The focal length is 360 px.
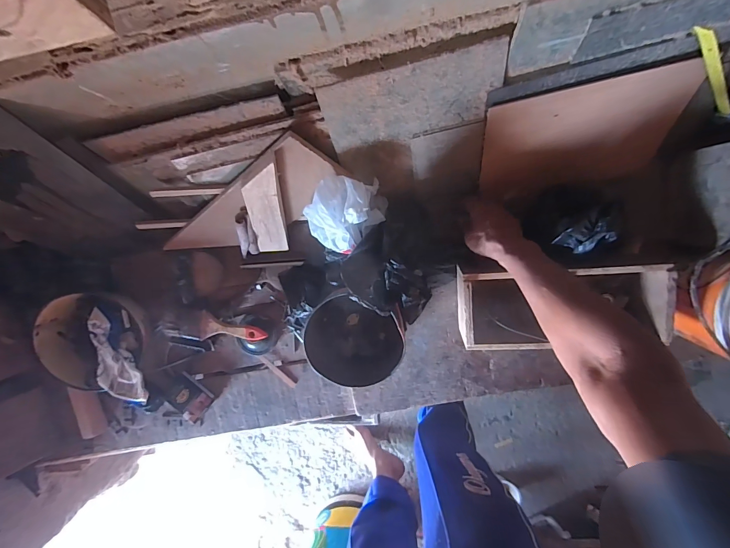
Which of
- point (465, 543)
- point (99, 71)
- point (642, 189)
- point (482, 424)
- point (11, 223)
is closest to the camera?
point (99, 71)

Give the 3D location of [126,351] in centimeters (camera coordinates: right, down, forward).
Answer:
(-42.2, 13.6, 64.2)

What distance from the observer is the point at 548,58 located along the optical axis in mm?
443

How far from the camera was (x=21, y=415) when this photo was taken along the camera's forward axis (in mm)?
762

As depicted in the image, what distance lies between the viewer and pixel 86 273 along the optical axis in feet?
2.31

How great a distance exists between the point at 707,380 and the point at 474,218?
111.1 cm

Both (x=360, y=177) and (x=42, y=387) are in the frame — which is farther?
(x=42, y=387)

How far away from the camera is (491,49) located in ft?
1.38

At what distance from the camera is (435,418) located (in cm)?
84.5

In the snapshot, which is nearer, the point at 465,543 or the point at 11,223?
the point at 465,543

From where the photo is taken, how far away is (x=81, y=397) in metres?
0.71

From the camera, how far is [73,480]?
86.6cm

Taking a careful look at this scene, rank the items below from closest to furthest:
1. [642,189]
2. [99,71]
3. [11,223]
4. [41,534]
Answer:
[99,71] < [11,223] < [642,189] < [41,534]

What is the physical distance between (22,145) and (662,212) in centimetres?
93.1

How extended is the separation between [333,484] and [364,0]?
1.37 metres

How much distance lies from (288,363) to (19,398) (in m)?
0.57

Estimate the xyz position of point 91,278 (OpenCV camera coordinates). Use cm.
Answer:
(-53.5, 1.0, 71.0)

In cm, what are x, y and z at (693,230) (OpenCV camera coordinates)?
(50.8, -6.7, 56.1)

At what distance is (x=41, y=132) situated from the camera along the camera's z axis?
1.391ft

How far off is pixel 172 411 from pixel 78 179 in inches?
18.84

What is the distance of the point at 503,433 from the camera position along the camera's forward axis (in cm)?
117.1

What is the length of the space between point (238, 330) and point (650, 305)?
0.69 metres

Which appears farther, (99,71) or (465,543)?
(465,543)
